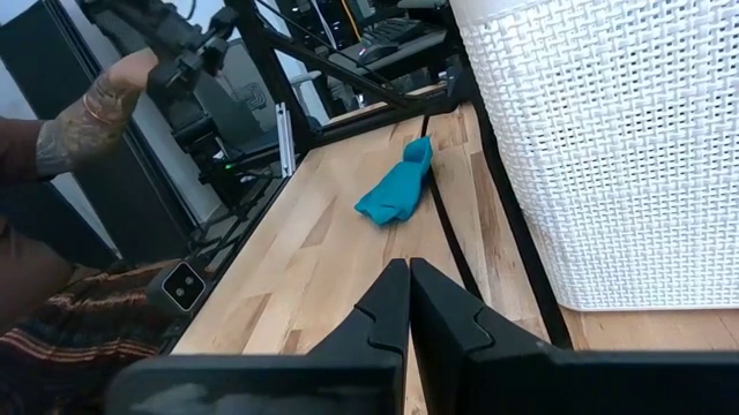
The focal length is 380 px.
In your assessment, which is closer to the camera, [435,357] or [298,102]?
[435,357]

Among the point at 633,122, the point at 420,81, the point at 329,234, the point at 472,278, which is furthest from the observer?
the point at 420,81

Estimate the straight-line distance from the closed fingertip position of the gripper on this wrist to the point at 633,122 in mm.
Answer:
125

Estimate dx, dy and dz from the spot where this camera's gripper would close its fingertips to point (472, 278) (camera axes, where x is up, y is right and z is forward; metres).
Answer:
(-0.039, 0.070, 0.202)

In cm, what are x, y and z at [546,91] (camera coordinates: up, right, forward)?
(5.0, 7.3, 16.0)

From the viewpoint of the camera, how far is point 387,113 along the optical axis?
0.714 metres

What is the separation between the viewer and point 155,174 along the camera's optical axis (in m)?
2.259

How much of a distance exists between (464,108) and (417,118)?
0.088 metres

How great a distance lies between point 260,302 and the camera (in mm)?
396

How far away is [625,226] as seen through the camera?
191 millimetres

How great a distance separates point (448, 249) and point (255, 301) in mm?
212

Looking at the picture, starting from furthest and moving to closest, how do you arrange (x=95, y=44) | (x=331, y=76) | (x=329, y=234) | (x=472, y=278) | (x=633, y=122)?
(x=95, y=44), (x=331, y=76), (x=329, y=234), (x=472, y=278), (x=633, y=122)

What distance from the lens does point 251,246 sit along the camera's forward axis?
51.0cm

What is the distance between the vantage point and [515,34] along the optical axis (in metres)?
0.148

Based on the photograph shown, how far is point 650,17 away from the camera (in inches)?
5.31

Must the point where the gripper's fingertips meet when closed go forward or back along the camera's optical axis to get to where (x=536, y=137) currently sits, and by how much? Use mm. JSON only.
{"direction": "forward", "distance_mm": 65}

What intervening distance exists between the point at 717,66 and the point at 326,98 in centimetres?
320.9

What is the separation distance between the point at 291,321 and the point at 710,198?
0.315m

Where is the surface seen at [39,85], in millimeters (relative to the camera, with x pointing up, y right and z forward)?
(718, -1961, 2166)

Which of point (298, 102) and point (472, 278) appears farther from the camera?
point (298, 102)

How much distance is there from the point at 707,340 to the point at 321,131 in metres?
0.688

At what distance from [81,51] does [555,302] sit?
2706mm

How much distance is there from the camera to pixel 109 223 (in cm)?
232.5

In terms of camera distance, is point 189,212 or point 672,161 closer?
point 672,161

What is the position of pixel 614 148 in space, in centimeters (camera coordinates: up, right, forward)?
(2.7, 10.8, 16.8)

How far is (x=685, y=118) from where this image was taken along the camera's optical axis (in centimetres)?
15.3

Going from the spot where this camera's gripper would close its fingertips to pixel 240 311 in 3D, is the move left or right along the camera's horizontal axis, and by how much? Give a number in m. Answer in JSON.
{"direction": "left", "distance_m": 0.153}
